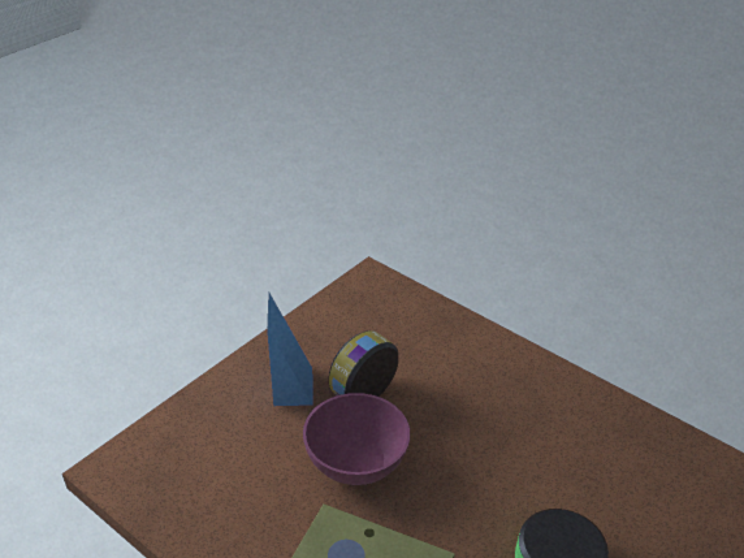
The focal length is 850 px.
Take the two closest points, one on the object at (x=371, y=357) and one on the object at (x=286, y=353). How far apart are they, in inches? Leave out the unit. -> 1.1
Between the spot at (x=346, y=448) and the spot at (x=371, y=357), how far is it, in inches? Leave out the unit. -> 4.1
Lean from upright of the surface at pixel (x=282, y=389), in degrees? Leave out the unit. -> 0
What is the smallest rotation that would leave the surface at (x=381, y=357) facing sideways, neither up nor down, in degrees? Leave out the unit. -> 1
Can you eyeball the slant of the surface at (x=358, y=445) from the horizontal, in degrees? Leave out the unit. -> 3
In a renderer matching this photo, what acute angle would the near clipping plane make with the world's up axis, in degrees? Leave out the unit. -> 39
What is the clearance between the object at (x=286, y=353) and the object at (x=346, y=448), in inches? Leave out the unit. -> 1.9
